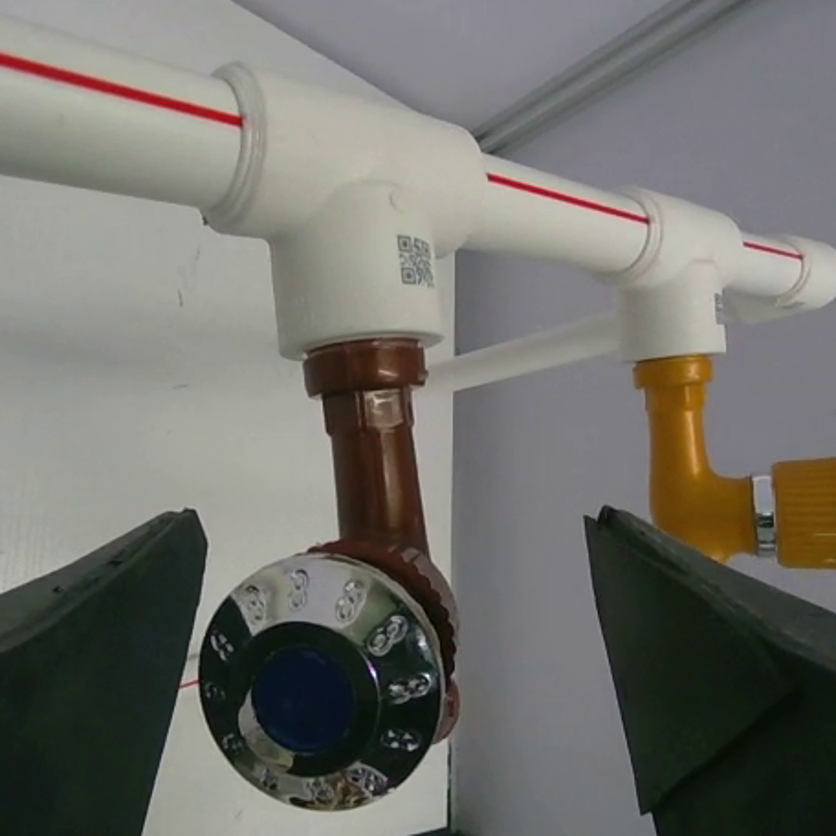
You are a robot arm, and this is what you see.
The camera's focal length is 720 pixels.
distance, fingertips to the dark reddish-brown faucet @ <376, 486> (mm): 11
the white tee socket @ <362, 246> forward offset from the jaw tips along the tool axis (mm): 46
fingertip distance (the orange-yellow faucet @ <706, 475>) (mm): 153
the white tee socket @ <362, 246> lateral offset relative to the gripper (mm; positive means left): +6
